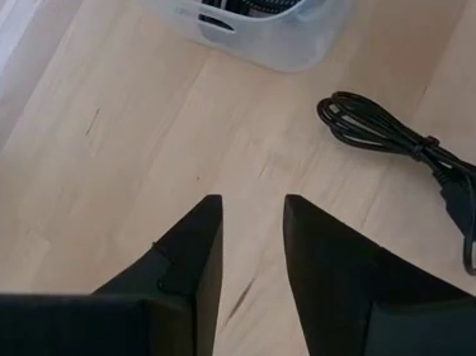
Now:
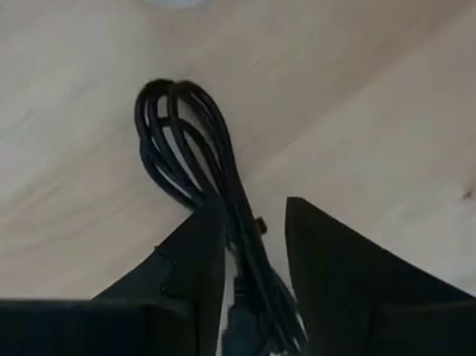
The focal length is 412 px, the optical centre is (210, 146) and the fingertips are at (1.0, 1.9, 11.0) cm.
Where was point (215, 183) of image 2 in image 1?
[389, 131]
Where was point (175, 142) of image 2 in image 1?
[355, 120]
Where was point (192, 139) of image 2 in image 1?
[363, 116]
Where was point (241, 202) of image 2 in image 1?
[411, 133]
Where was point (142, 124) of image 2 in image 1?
[327, 120]
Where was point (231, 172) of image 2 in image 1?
[395, 122]
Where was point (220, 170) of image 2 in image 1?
[388, 122]
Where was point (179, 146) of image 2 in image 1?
[358, 121]
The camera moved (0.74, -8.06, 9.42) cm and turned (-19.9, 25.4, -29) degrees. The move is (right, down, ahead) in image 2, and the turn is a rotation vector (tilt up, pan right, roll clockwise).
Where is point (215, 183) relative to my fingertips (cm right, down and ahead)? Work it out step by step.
Same point in image 1: (389, 131)
Lens distortion: small
Without the rotation = (389, 131) rotated by (19.9, -25.4, 29) degrees = (226, 35)
Parallax in y = 35 - 183 = -148 px
Pixels from centre = 35 - 146 = -111 px
Depth = (focal length * move down - pixels from centre * move ahead) / parallax = (412 * (-8.06) - (-111) * 9.42) / (-148) = (-3320.72 - (-1045.62)) / (-148) = -2275.1 / (-148) = 15.4 cm
Right of the camera = (x - centre x) * depth / focal length = (215 - 210) * 15.4 / 412 = 0.2 cm
Down from the camera = (y - centre y) * depth / focal length = (183 - 146) * 15.4 / 412 = 1.4 cm
From the fingertips = (right, down, depth) - fingertips = (0.2, 1.4, 15.4) - (1.0, 1.9, 11.0) = (-0.8, -0.5, 4.4) cm
Is that point where the fingertips would close? no
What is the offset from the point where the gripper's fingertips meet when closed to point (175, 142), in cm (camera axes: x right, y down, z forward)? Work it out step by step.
Same point in image 1: (355, 120)
Lens distortion: small
Without the rotation = (355, 120) rotated by (19.9, -25.4, 29) degrees = (206, 8)
Parallax in y = 8 - 142 = -134 px
Pixels from centre = 8 - 146 = -138 px
Depth = (focal length * move down - pixels from centre * move ahead) / parallax = (412 * (-8.06) - (-138) * 9.42) / (-134) = (-3320.72 - (-1299.96)) / (-134) = -2020.76 / (-134) = 15.1 cm
Right of the camera = (x - centre x) * depth / focal length = (175 - 210) * 15.1 / 412 = -1.3 cm
Down from the camera = (y - centre y) * depth / focal length = (142 - 146) * 15.1 / 412 = -0.1 cm
From the fingertips = (right, down, depth) - fingertips = (-1.3, -0.1, 15.1) - (1.0, 1.9, 11.0) = (-2.3, -2.0, 4.1) cm
Is that point where the fingertips would close? no
